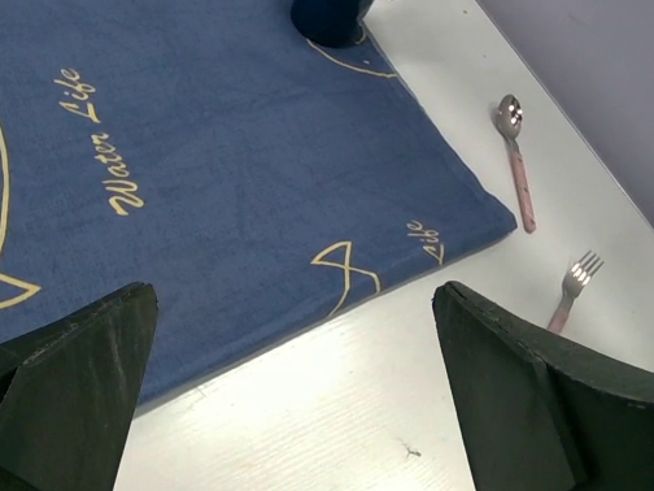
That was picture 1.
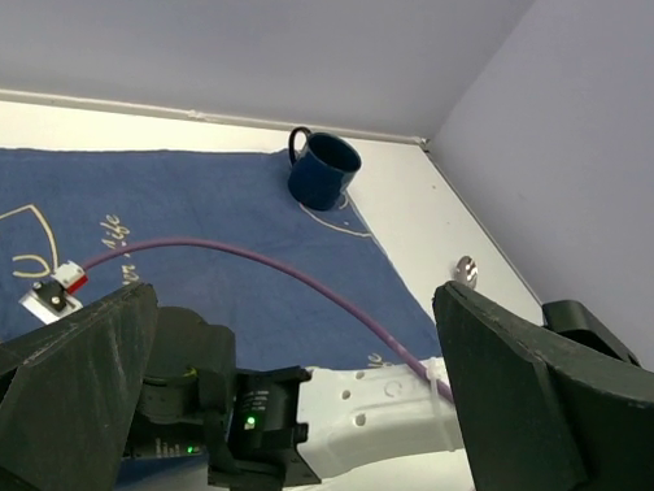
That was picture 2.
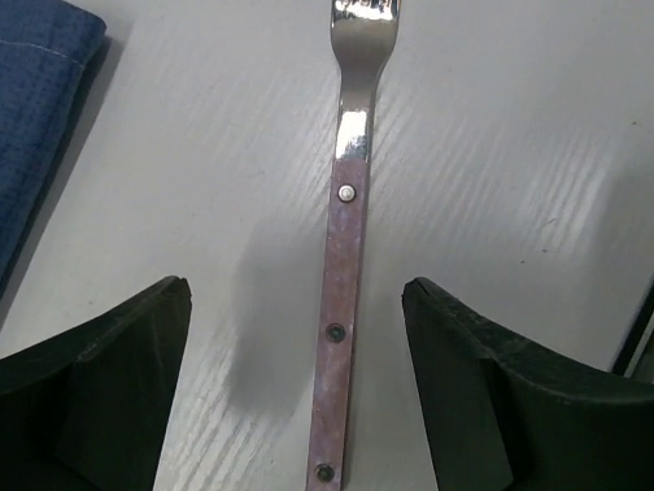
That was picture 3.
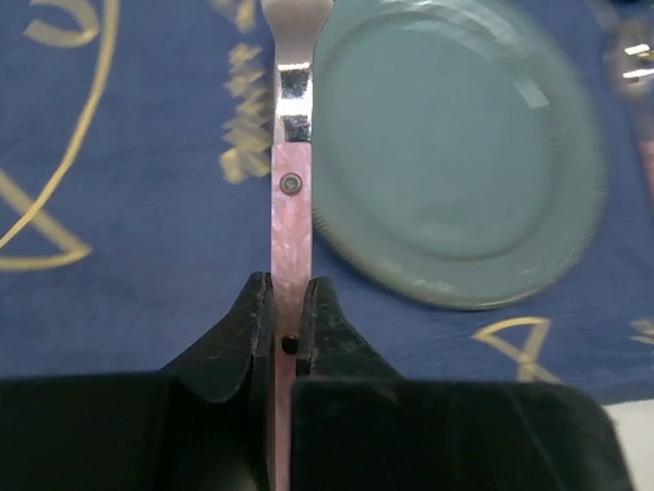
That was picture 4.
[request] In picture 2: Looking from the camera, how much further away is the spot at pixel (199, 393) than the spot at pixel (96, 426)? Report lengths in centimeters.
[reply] 21.4 centimeters
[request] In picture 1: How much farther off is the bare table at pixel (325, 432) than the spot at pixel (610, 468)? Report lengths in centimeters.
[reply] 32.4 centimeters
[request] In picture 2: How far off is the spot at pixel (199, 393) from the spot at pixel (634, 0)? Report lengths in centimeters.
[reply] 88.2 centimeters
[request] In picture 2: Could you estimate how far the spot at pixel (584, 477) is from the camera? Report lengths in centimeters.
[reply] 7.1 centimeters
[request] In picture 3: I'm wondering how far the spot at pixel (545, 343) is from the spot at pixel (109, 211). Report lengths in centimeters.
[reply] 15.9 centimeters
